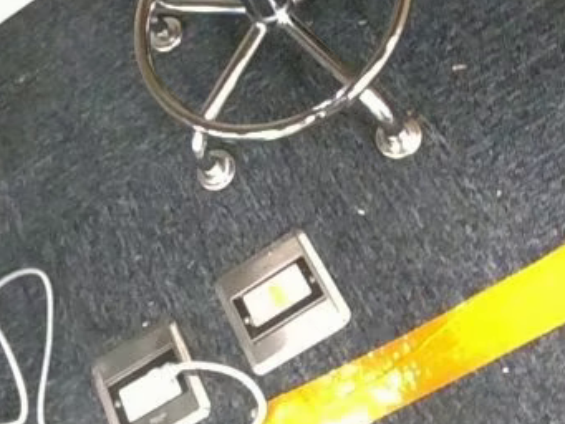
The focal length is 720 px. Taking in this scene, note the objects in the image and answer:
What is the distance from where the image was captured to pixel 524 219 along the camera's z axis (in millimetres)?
692

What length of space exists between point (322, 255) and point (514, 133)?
0.738ft

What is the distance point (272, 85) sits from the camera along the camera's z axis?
0.848 m

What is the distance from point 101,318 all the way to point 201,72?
319mm

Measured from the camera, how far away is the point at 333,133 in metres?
0.789

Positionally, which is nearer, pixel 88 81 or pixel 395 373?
pixel 395 373

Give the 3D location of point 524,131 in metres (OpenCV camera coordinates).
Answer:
(0.234, -0.079, 0.717)

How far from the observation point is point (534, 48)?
740mm

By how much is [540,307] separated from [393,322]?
13.2 cm

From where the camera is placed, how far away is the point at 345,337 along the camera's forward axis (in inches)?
28.02

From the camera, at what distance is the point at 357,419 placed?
686 mm

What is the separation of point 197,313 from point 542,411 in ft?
1.127

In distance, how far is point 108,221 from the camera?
841 millimetres

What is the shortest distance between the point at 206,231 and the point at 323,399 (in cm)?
22.3

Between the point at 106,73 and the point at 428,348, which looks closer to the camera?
the point at 428,348

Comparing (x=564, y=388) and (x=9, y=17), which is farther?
(x=9, y=17)

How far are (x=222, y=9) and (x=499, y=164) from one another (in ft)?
1.147

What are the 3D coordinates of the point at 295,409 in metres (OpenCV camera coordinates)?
(0.011, 0.191, 0.707)

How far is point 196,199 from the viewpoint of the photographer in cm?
81.3

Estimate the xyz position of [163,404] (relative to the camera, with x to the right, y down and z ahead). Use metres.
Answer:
(-0.126, 0.201, 0.750)

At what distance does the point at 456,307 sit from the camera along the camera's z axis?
688 mm
